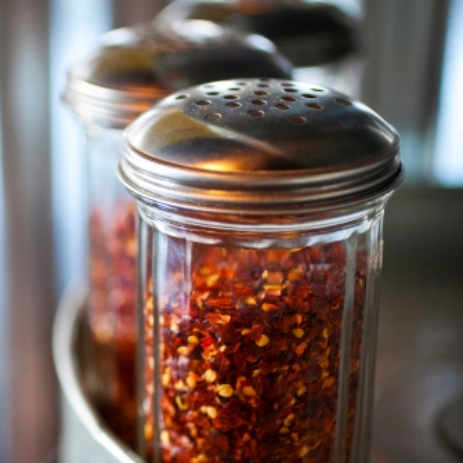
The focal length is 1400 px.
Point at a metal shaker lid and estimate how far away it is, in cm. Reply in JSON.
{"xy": [259, 148], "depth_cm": 36.0}
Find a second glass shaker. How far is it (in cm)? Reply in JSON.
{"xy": [109, 203], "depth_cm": 49.5}
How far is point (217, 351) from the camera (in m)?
0.387
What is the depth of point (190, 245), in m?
0.391
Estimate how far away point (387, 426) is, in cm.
49.5
